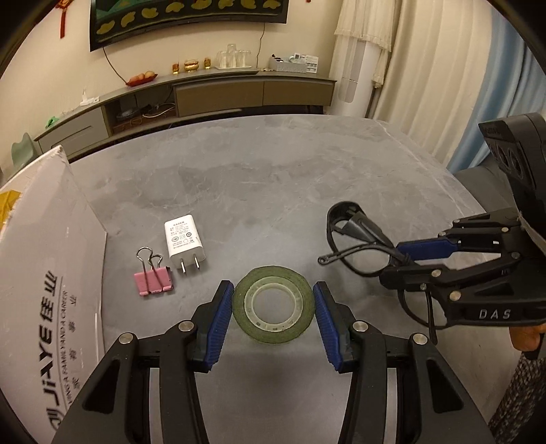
> Estimate how far from the lens point [292, 65] is.
50.1 inches
> depth from camera for point [99, 253]
6.2 inches
> Which is further into the scene, point [401, 124] or point [260, 351]?
point [401, 124]
> How far off is point [339, 74] from whoever took this picture?
50.3 inches
